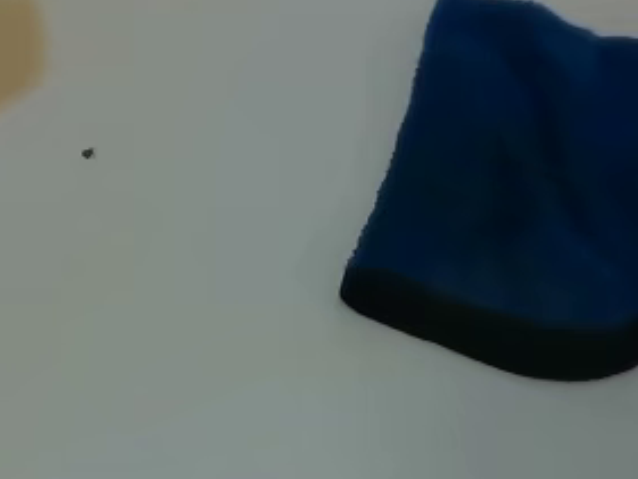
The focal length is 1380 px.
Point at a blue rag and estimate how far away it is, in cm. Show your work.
Pixel: (564, 164)
Endpoints: (541, 377), (636, 38)
Span in pixels = sqrt((636 - 541)**2 + (377 - 38)**2) = 352 px
True span ~ 12.1 cm
Depth = focal length * true span / span in pixels = 1380 * 12.1 / 352 = 47.4 cm
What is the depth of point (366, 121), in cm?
47.4
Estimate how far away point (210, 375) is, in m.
0.447
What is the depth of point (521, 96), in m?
0.458
